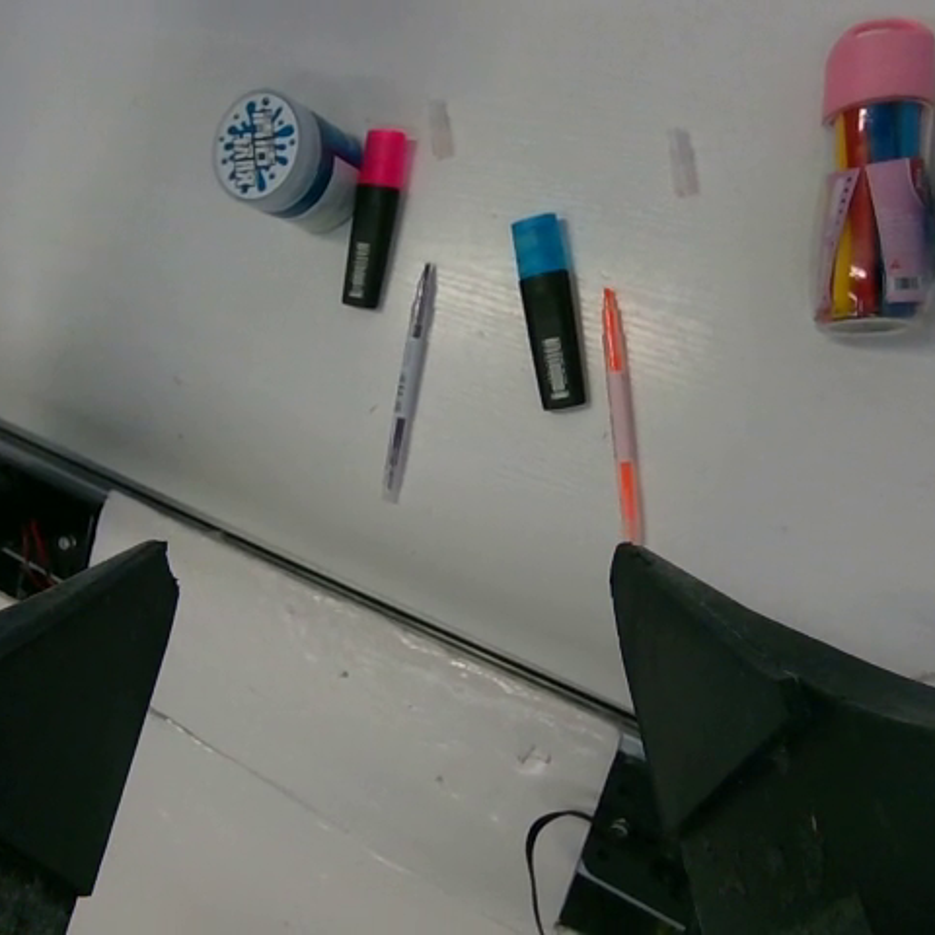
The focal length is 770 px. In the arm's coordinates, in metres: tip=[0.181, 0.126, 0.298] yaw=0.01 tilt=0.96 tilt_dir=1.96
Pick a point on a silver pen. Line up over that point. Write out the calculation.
Silver pen: at (423, 306)
Going straight down, the gripper lands at: (665, 496)
Offset right in the picture ≈ -0.139 m
Offset up in the picture ≈ 0.110 m
Picture right, in the arm's axes = (cos(yaw), sin(yaw)) = (cos(0.01), sin(0.01)) = (1.000, 0.010)
Picture up, in the arm's axes = (-sin(yaw), cos(yaw)) = (-0.010, 1.000)
Move = offset right * picture right + offset up * picture up = -0.139 * (1.000, 0.010) + 0.110 * (-0.010, 1.000) = (-0.140, 0.109) m
Goal = tip + move = (0.181, 0.126) + (-0.140, 0.109) = (0.041, 0.235) m
Length of the move = sqrt((-0.140)^2 + 0.109^2) = 0.177 m
Already lined up (within 0.02 m)? 0.177 >= 0.02, so no
